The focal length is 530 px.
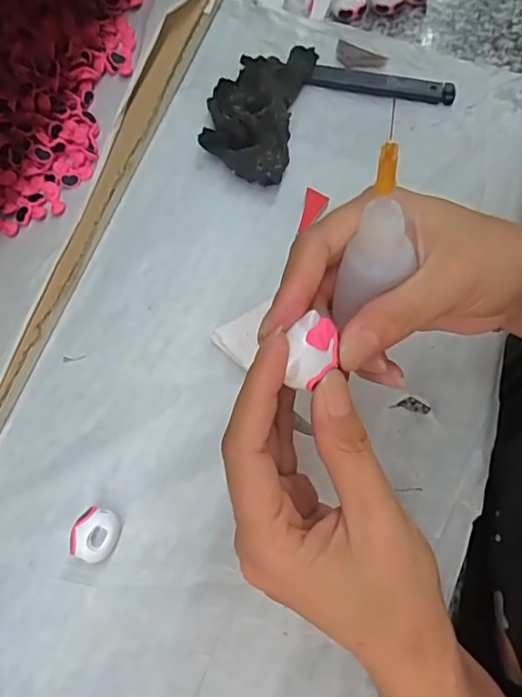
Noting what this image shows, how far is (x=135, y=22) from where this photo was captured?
0.38 meters

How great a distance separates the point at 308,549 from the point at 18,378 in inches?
8.03

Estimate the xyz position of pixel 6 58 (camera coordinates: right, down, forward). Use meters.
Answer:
(-0.167, -0.190, 0.348)

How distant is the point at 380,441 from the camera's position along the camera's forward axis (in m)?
0.29

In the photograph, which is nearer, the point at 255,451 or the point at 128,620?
the point at 255,451

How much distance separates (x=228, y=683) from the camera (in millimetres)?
251

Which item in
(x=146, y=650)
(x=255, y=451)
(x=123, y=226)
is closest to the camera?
(x=255, y=451)

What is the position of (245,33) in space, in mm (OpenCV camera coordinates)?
(-11, -238, 400)

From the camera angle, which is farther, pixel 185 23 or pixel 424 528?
pixel 185 23

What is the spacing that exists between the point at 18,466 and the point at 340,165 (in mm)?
273

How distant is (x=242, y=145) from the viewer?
0.34m

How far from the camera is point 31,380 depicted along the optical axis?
30.6 cm

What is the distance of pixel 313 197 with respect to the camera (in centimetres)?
34.2

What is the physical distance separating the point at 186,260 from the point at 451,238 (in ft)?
0.58

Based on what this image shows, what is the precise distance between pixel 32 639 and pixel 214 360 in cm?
16.6

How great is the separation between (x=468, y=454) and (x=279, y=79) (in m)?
0.27

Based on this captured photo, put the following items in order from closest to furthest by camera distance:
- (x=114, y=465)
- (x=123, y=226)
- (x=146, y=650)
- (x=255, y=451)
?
(x=255, y=451) < (x=146, y=650) < (x=114, y=465) < (x=123, y=226)

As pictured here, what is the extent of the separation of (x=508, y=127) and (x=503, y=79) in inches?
1.61

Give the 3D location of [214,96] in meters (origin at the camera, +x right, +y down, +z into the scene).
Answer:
(-0.032, -0.173, 0.364)

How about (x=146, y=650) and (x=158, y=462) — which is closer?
(x=146, y=650)

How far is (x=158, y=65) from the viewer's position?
36.0 cm

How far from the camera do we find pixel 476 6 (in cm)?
41.3

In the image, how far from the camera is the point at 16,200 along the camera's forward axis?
327 mm
